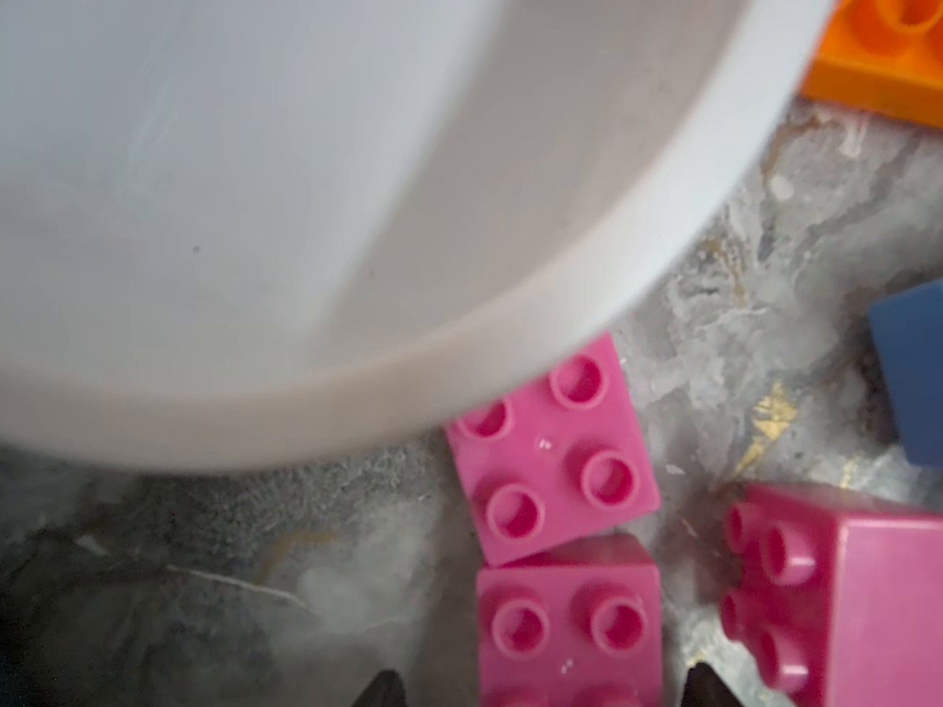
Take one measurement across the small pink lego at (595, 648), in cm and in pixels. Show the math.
True size ≈ 3.1 cm
Opposite edges: (479, 652), (661, 646)
Size in pixels = √((661 − 479)² + (652 − 646)²) = 182 px
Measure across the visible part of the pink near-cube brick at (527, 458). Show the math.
True size ≈ 3.1 cm
Opposite edges: (461, 481), (638, 421)
Size in pixels = √((638 − 461)² + (481 − 421)²) = 187 px
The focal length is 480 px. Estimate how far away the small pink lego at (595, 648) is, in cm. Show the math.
Distance from the camera = focal length × true size / size in pixels = 480 × 3.1 / 182 = 8.2 cm
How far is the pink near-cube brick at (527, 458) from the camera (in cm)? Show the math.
Distance from the camera = focal length × true size / size in pixels = 480 × 3.1 / 187 = 8.0 cm
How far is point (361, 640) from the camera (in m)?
0.101
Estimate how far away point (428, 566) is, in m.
0.100
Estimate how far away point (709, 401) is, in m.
0.099
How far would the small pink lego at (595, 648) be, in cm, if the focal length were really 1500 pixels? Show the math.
Distance from the camera = focal length × true size / size in pixels = 1500 × 3.1 / 182 = 25.5 cm
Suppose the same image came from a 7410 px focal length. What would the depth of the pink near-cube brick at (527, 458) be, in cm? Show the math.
Distance from the camera = focal length × true size / size in pixels = 7410 × 3.1 / 187 = 122.8 cm
